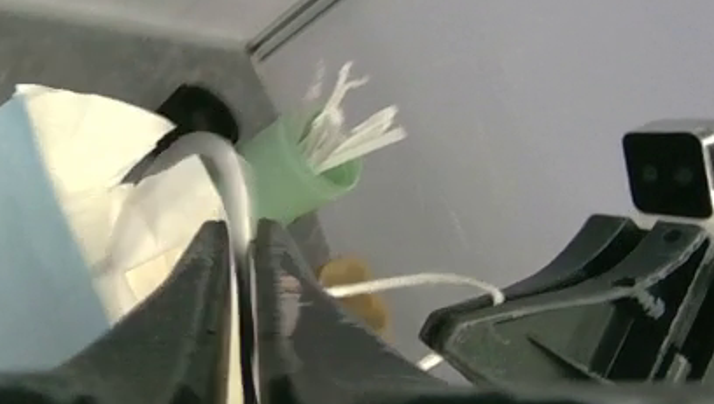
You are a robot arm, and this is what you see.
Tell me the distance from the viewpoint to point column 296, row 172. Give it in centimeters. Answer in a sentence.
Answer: Point column 296, row 172 lies at roughly 78.9 cm from the camera.
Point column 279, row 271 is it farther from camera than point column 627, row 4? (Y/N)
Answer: N.
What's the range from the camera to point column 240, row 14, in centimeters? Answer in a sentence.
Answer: The estimated depth of point column 240, row 14 from the camera is 102.0 cm.
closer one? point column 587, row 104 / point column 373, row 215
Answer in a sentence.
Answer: When point column 587, row 104 and point column 373, row 215 are compared by distance to the camera, the closer is point column 587, row 104.
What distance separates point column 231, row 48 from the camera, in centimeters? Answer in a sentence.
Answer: Measured from the camera, point column 231, row 48 is 104.5 cm away.
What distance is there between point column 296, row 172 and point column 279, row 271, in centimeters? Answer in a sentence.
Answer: Point column 296, row 172 and point column 279, row 271 are 67.7 cm apart.
